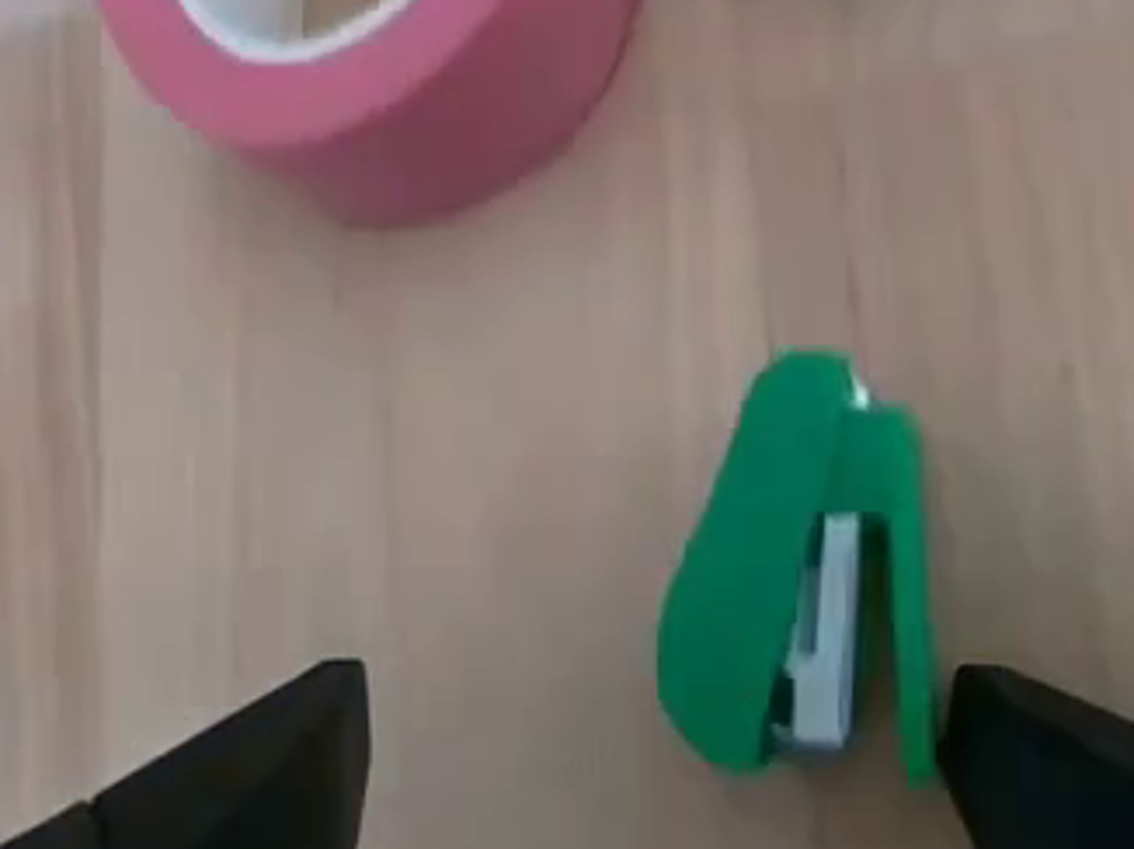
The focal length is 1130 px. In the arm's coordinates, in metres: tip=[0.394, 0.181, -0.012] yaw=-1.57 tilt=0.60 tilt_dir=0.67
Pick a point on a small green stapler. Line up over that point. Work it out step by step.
Small green stapler: at (801, 579)
Going straight down, the gripper lands at: (679, 710)
Error right in the picture ≈ 0.014 m
Error up in the picture ≈ 0.012 m
Picture right, in the arm's axes = (cos(yaw), sin(yaw)) = (cos(-1.57), sin(-1.57)) = (0.001, -1.000)
Picture up, in the arm's axes = (-sin(yaw), cos(yaw)) = (1.000, 0.001)
Move = error right · picture right + error up · picture up = 0.014 · (0.001, -1.000) + 0.012 · (1.000, 0.001) = (0.012, -0.014) m
New position = tip + move = (0.394, 0.181) + (0.012, -0.014) = (0.406, 0.167) m
Distance to move = √(0.012² + (-0.014)²) = 0.018 m
Lined up already (within 0.02 m)? 0.018 < 0.02, so yes
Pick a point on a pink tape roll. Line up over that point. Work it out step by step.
Pink tape roll: at (373, 26)
Going straight down, the gripper lands at: (679, 710)
Error right in the picture ≈ -0.023 m
Error up in the picture ≈ 0.064 m
Picture right, in the arm's axes = (cos(yaw), sin(yaw)) = (cos(-1.57), sin(-1.57)) = (0.001, -1.000)
Picture up, in the arm's axes = (-sin(yaw), cos(yaw)) = (1.000, 0.001)
Move = error right · picture right + error up · picture up = -0.023 · (0.001, -1.000) + 0.064 · (1.000, 0.001) = (0.064, 0.023) m
New position = tip + move = (0.394, 0.181) + (0.064, 0.023) = (0.458, 0.204) m
Distance to move = √(0.064² + 0.023²) = 0.068 m
Lined up already (within 0.02 m)? 0.068 ≥ 0.02, so no
